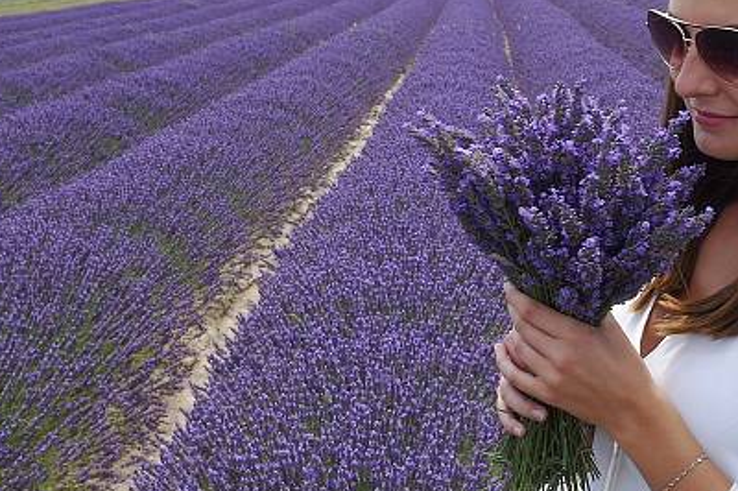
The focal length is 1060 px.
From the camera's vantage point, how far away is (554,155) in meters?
0.97

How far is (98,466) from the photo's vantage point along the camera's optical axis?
341 centimetres

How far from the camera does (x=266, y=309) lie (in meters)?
3.39

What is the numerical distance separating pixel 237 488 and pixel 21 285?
5.47ft

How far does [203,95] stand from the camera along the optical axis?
27.7ft

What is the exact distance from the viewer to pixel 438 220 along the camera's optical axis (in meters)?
4.03

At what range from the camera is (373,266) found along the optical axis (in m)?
3.50

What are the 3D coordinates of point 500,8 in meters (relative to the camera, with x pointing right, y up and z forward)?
(2.05, 3.69, 16.24)

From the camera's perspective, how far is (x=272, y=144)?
21.0ft

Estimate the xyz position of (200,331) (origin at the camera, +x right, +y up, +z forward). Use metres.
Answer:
(-0.68, -0.35, 4.47)

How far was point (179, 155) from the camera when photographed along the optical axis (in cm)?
551

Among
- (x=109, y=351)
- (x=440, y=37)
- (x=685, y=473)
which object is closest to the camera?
(x=685, y=473)

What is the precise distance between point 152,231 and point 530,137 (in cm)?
379

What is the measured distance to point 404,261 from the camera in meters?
3.53

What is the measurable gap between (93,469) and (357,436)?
1.43 metres

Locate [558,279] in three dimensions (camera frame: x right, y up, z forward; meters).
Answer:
(0.17, -0.03, 0.96)

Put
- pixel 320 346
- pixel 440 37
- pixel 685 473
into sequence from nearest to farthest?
1. pixel 685 473
2. pixel 320 346
3. pixel 440 37

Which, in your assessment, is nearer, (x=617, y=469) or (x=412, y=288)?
(x=617, y=469)

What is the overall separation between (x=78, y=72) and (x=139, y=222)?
505 cm

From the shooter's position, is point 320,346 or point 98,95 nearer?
point 320,346

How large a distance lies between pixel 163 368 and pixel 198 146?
186 cm

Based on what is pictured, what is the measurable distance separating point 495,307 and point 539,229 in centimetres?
231

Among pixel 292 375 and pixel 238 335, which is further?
pixel 238 335
